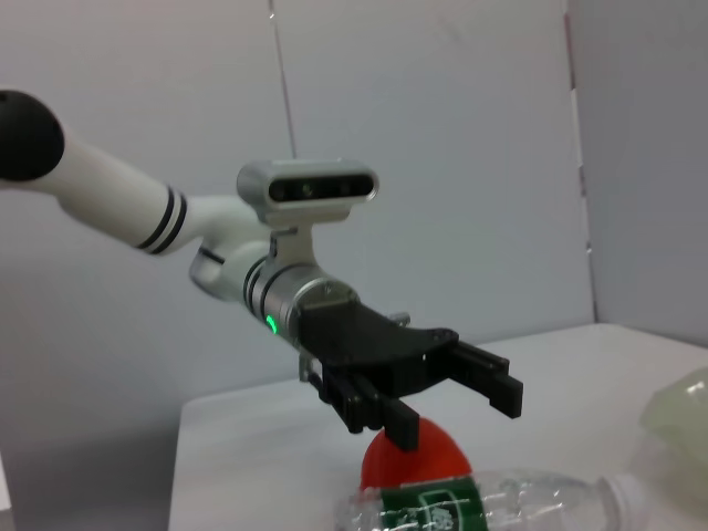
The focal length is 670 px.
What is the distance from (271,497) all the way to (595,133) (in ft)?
2.189

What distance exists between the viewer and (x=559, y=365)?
78.5 cm

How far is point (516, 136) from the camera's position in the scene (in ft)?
3.051

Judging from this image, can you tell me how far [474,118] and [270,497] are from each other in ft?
1.924

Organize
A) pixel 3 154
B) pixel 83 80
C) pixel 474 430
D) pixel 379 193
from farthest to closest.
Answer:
1. pixel 379 193
2. pixel 83 80
3. pixel 474 430
4. pixel 3 154

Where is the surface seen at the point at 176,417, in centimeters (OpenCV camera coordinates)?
(-22.9, 18.7, 83.5)

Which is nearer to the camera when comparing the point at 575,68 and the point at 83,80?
the point at 83,80

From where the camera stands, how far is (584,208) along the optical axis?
0.968 m

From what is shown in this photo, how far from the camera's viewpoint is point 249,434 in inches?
26.68

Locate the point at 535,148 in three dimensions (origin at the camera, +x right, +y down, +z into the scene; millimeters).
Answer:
(244, -166, 940)

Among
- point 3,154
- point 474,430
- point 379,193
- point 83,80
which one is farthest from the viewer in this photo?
point 379,193

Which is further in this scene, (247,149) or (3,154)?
(247,149)

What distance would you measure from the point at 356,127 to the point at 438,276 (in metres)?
0.228

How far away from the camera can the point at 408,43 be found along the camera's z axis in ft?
2.885

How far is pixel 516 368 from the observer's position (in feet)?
2.597

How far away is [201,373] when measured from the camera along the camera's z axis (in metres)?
0.840

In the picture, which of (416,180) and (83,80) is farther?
(416,180)

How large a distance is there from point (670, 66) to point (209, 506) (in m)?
0.681

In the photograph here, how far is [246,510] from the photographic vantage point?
1.674ft

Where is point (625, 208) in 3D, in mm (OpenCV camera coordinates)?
(350, -78, 895)

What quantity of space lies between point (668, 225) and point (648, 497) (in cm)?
46.1

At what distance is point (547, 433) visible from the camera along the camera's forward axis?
58.8 centimetres

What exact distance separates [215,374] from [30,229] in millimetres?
273
